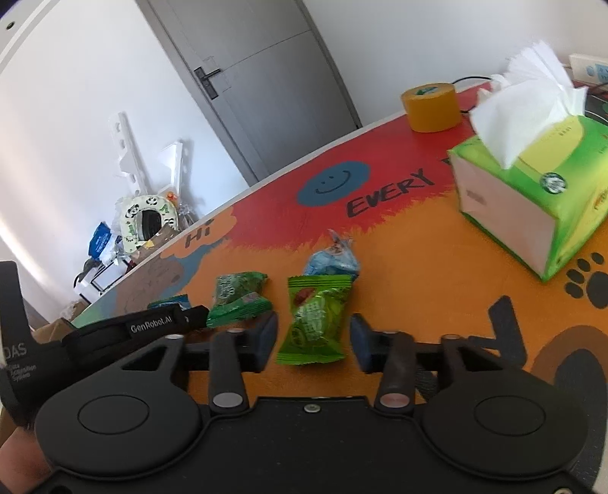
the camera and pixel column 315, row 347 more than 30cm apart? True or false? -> False.
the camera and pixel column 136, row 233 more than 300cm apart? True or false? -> False.
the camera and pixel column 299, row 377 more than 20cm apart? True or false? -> False.
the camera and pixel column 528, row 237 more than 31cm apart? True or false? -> False.
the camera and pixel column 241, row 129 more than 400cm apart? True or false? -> False.
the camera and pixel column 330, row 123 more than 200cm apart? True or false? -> False.
